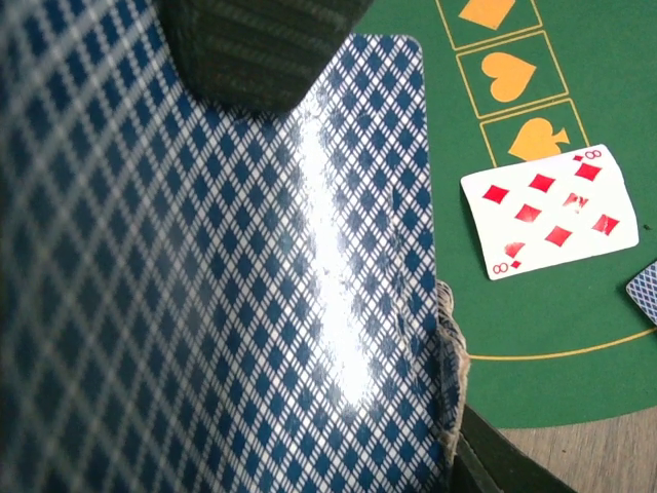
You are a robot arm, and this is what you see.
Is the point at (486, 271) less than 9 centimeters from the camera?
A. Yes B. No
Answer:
B
